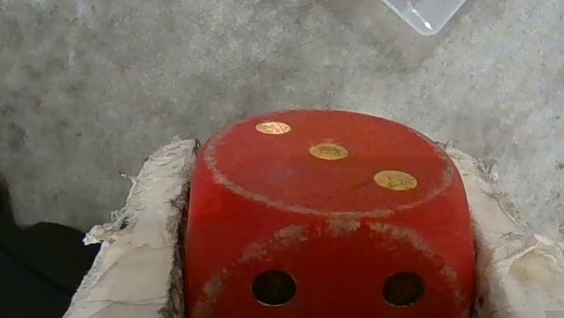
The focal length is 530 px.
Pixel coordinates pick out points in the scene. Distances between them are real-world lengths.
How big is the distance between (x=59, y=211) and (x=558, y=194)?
0.497 metres

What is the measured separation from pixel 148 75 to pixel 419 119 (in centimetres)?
25.1

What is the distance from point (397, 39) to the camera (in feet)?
1.527

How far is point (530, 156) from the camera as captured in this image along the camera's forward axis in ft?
1.635

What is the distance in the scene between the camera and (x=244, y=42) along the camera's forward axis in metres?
0.469

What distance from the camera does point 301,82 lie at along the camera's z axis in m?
0.480

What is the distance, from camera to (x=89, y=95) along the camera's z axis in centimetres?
48.8

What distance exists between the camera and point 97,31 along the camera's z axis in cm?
46.8

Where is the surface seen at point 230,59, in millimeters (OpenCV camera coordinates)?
(-47, -88, 474)

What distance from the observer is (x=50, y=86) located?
1.593ft

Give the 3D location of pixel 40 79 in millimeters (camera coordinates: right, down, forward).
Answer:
(-224, -73, 484)

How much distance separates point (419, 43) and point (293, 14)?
113mm

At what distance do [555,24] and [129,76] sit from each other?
375mm

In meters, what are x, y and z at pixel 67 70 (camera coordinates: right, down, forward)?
(-0.197, -0.080, 0.480)

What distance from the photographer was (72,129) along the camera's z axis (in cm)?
49.9

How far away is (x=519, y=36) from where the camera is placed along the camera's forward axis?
1.516 feet

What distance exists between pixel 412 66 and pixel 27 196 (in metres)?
0.395

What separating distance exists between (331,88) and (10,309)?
0.313m
